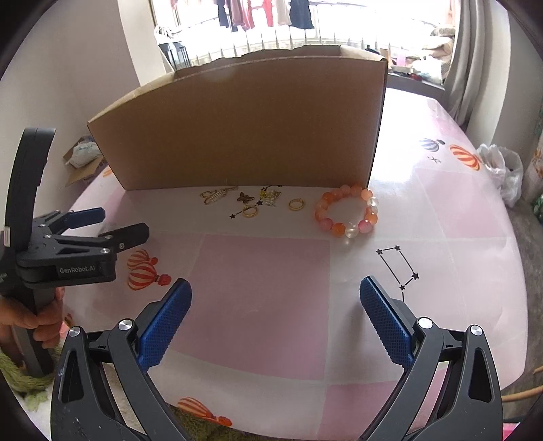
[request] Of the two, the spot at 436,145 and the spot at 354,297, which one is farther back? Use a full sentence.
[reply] Checking the spot at 436,145 against the spot at 354,297, the farther from the camera turns out to be the spot at 436,145.
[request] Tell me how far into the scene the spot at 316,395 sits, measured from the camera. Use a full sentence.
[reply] The distance from the camera to the spot at 316,395 comes out to 7.9 cm.
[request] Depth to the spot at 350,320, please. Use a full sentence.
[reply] Relative to the camera, the spot at 350,320 sits at a depth of 10.8 cm.
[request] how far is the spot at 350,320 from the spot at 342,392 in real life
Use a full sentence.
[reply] The spot at 350,320 lies at a distance from the spot at 342,392 of about 4.4 cm.
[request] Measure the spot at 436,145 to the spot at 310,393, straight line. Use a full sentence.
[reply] In the real scene, the spot at 436,145 and the spot at 310,393 are separated by 31.2 cm, point to point.
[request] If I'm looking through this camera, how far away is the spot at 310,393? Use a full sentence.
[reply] The estimated depth of the spot at 310,393 from the camera is 8.1 cm.
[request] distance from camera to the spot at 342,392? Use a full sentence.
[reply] The spot at 342,392 is at a depth of 7.9 cm.
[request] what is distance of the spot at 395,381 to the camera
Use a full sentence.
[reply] Seen from the camera, the spot at 395,381 lies at a depth of 7.6 cm.
